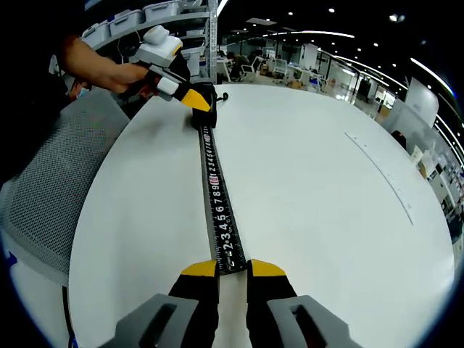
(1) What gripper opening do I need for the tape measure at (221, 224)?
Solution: Approximately 2.5 centimeters.
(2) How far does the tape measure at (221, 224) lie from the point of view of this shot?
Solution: Roughly 13.9 centimeters from the viewpoint.
